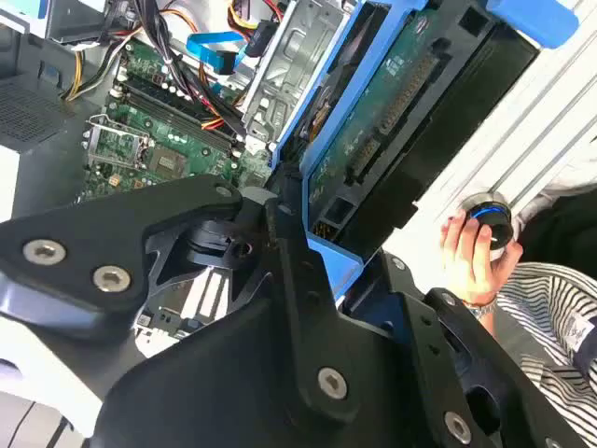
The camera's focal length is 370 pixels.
Find the distance between the surface at <528, 176> and the camera.
1: 140.0 cm
2: 48.9 cm
3: 28.9 cm
4: 82.7 cm
2
am i right that the surface at <542, 85> is further from camera than the surface at <434, 393>
1: Yes
2: No
1
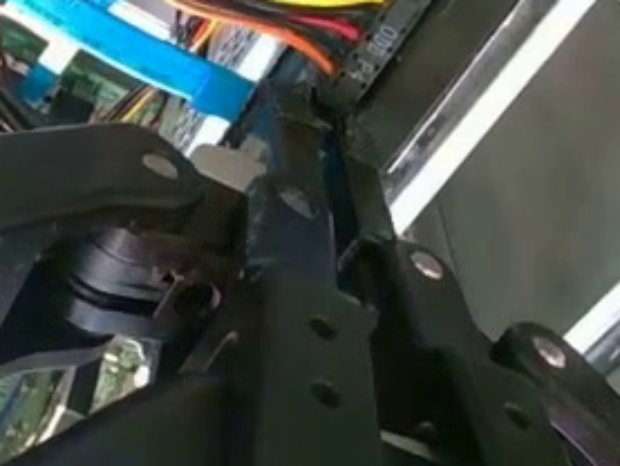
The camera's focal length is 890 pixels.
Find the distance between the surface at <502, 449> and the camera.
1: 5.0 cm
2: 8.9 cm
2
am i right that the surface at <594, 193> is further from camera than the surface at <289, 265>
1: No
2: Yes
2
